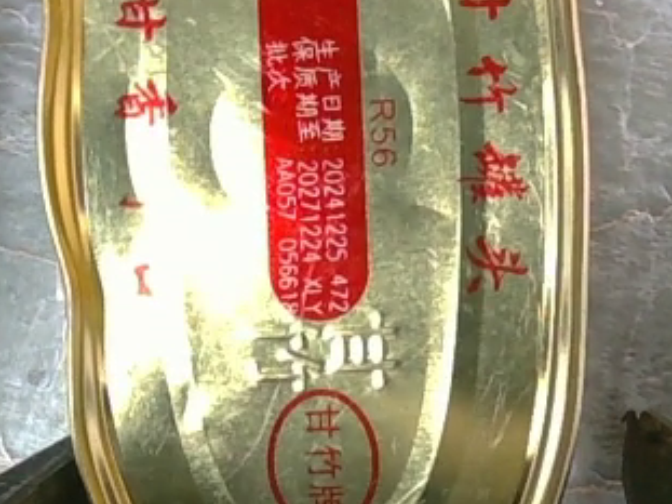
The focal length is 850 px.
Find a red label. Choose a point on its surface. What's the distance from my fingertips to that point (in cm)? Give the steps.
Where the fingertips would meet: pixel (380, 442), depth: about 14.9 cm
Red label: pixel (312, 42), depth: about 11.3 cm
Forward = object depth - fingertip depth = 11.3 - 14.9 = -3.6 cm
Right of the fingertips: about -0.9 cm
Down from the fingertips: about -5.8 cm
Distance = sqrt(forward^2 + right^2 + down^2) = sqrt((-3.6)^2 + (-0.9)^2 + (-5.8)^2) = 6.9 cm
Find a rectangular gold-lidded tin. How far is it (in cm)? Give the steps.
Pixel: (316, 154)
Opposite edges: (61, 255), (584, 255)
Apparent size = 584 - 61 = 523 px
Physical size: about 7.1 cm
Depth = focal length * physical size / apparent size = 850 * 7.1 / 523 = 11.5 cm
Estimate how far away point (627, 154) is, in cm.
15.2
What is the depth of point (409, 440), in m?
0.114
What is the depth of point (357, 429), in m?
0.114
